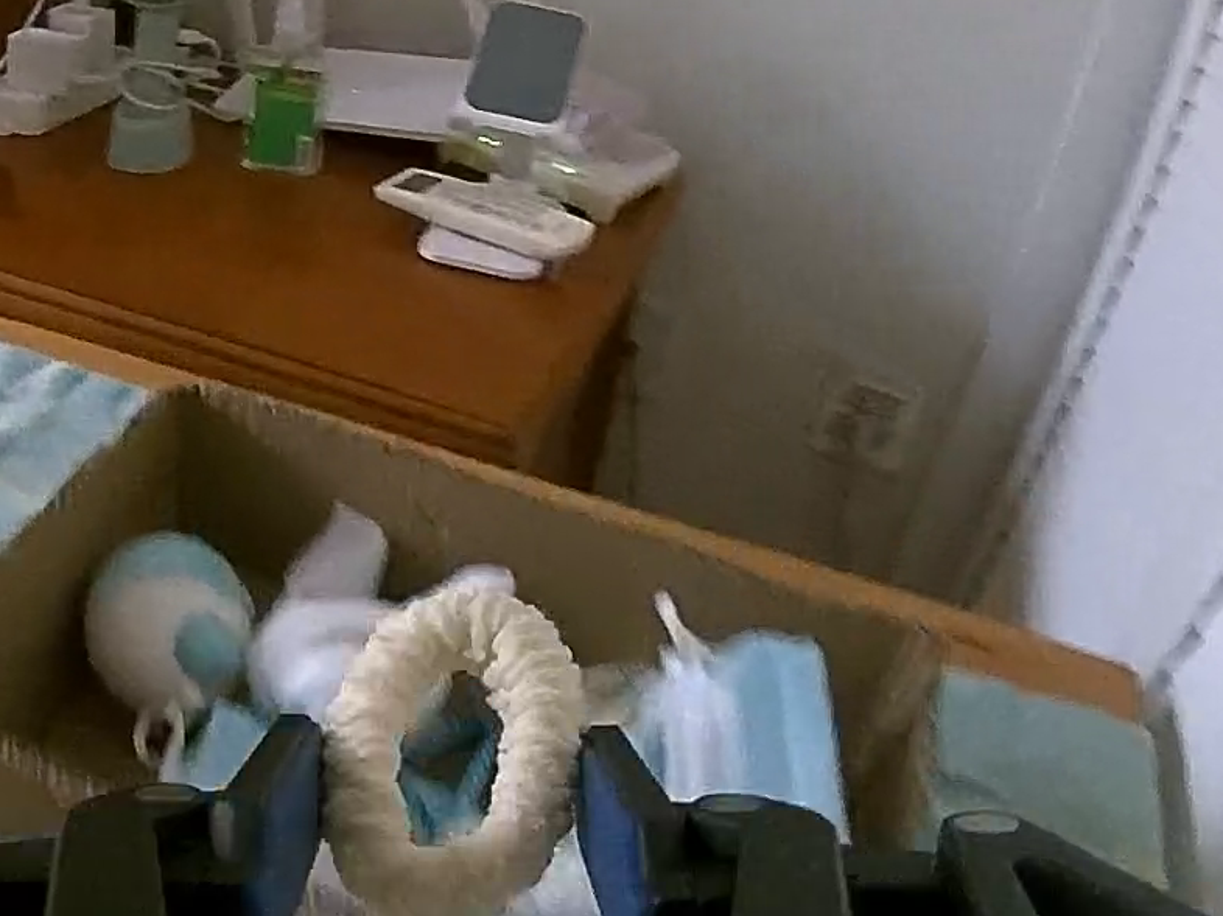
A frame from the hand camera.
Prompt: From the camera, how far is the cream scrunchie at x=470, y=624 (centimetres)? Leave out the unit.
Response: 14.4

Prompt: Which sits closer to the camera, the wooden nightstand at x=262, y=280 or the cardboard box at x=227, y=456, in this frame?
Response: cardboard box

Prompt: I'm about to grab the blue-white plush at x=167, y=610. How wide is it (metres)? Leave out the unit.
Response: 0.046

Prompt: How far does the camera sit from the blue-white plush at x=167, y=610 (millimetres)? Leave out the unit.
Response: 290

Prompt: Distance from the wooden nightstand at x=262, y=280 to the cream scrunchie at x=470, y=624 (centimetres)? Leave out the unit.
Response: 53.1

